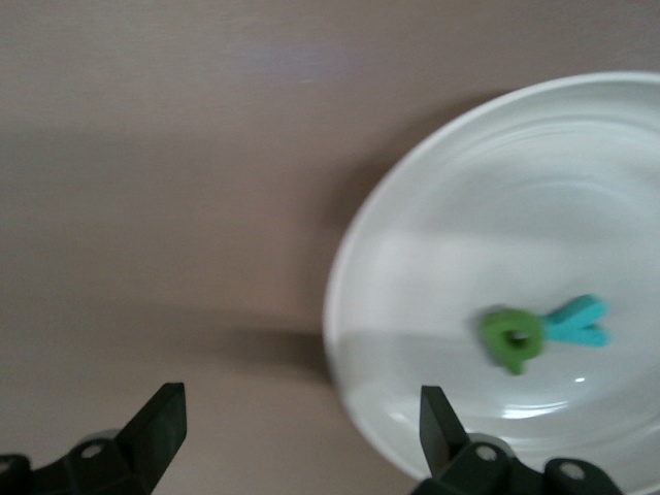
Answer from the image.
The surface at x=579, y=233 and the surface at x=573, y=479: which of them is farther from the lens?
The surface at x=579, y=233.

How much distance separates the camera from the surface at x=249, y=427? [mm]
225 millimeters.

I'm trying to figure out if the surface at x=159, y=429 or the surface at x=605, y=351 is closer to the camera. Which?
The surface at x=159, y=429.

